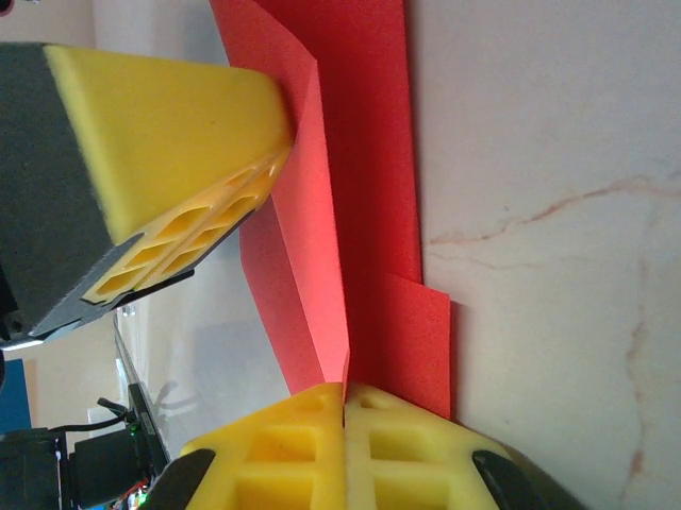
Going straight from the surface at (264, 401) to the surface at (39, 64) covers 12.7 centimeters.
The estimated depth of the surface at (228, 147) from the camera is 7.8 centimeters.
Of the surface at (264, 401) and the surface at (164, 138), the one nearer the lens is the surface at (164, 138).
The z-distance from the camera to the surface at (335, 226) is 8.7 centimeters.
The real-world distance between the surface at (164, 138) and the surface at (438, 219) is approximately 5.2 centimeters.
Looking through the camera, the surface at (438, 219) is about 7.7 centimeters away.
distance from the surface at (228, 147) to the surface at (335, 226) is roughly 2.6 centimeters
